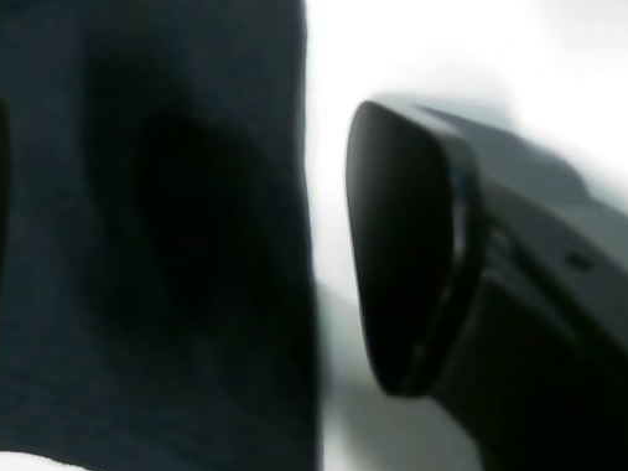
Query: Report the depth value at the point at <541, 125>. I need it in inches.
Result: 4.3 in.
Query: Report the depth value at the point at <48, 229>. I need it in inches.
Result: 6.1 in.
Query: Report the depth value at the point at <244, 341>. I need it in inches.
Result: 5.7 in.
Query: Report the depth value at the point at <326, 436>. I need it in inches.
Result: 5.6 in.
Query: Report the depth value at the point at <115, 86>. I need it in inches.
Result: 5.4 in.
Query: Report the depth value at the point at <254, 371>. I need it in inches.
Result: 5.7 in.
